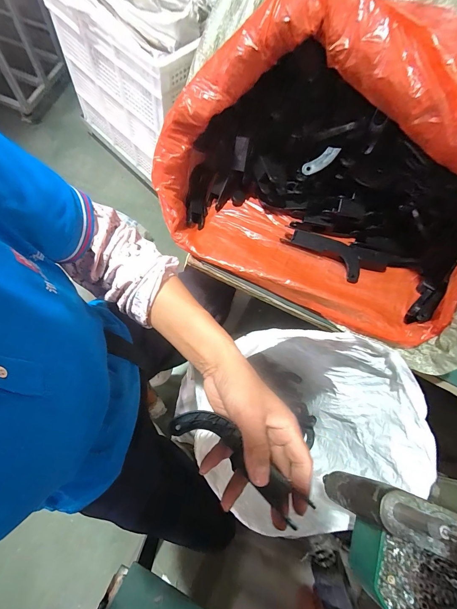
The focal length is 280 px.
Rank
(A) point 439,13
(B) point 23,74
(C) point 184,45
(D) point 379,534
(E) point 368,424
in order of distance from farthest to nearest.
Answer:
(B) point 23,74 > (C) point 184,45 > (E) point 368,424 > (A) point 439,13 > (D) point 379,534

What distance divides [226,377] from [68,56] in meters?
1.28

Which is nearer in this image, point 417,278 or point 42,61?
point 417,278

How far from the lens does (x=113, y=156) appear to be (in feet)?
4.43

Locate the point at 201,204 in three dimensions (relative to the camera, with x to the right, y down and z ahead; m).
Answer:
(-0.057, -0.173, 0.552)

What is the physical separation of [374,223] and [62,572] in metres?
1.56

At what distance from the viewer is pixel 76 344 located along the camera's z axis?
0.845 ft

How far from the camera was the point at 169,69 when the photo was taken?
34.33 inches

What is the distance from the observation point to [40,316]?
0.727 ft

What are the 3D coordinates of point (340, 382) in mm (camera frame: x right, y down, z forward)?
(210, 161, 560)

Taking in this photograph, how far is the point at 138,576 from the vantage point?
326 mm

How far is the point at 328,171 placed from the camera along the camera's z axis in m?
0.50

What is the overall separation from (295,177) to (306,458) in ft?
1.45

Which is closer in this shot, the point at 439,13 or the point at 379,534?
the point at 379,534

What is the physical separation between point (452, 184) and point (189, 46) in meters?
0.76

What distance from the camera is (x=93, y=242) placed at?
301 millimetres

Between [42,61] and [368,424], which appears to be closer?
[368,424]

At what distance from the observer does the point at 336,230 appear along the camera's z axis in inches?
21.57

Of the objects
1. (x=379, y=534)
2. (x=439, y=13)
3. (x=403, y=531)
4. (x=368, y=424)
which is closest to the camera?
(x=403, y=531)

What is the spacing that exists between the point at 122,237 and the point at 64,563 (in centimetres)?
142.3

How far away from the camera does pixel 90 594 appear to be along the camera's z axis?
89.3 cm

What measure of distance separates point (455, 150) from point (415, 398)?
1.049 ft

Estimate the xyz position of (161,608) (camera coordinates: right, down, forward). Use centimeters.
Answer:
(-8.9, 40.8, 31.1)
